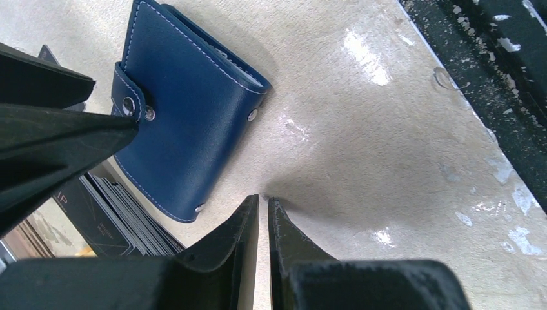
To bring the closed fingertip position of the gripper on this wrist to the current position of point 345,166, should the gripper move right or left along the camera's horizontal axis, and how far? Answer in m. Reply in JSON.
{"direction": "right", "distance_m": 0.039}

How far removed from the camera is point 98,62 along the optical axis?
0.181 m

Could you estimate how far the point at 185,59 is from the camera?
12.8 cm

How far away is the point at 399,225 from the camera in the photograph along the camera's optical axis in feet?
0.414

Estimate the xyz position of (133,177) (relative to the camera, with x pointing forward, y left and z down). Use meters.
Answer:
(0.173, 0.090, 0.013)

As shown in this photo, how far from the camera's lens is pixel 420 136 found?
11.0 cm

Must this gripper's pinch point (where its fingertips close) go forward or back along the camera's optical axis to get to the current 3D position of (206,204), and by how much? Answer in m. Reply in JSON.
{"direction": "forward", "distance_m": 0.030}

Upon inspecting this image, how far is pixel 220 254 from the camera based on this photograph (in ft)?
0.248

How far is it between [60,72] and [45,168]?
5.2 centimetres

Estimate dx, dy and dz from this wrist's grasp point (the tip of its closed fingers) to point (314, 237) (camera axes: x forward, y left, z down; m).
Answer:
(0.002, -0.028, 0.019)

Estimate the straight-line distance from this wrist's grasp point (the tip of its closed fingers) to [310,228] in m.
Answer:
0.029

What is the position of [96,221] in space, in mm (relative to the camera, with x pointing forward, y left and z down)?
(201, 133, 47)

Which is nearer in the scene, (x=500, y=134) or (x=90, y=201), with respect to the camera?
(x=500, y=134)

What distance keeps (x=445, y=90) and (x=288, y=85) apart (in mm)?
63

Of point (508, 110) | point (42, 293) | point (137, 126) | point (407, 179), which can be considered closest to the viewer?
point (42, 293)

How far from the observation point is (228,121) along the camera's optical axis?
131 millimetres

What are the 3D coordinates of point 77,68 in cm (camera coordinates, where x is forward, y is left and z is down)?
(19.2, 14.1, -6.2)

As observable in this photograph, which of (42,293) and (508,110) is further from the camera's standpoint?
(508,110)

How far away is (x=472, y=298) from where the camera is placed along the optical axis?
12.3cm

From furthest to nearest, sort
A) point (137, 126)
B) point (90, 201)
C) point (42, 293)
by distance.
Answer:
1. point (90, 201)
2. point (137, 126)
3. point (42, 293)

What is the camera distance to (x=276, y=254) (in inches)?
3.00

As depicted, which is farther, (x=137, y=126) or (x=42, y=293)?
(x=137, y=126)

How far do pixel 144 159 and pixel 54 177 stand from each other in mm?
53

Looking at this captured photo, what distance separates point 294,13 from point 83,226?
21.7 centimetres

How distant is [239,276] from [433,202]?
0.290 feet

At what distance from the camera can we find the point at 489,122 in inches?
3.93

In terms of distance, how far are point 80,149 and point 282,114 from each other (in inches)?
3.47
